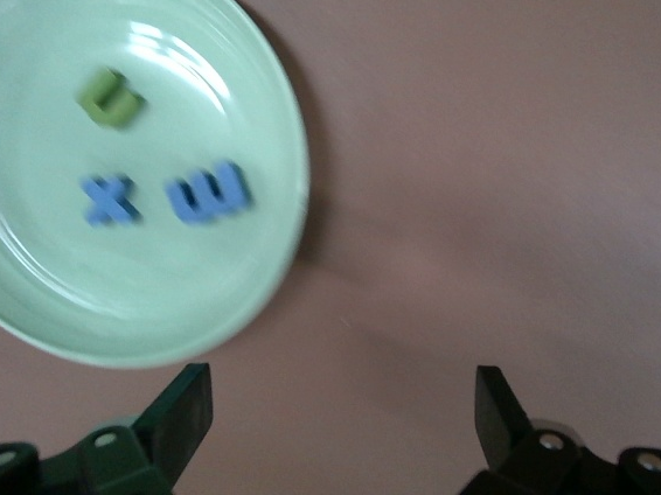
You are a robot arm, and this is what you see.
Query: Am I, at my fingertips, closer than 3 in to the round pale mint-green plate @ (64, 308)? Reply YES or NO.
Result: NO
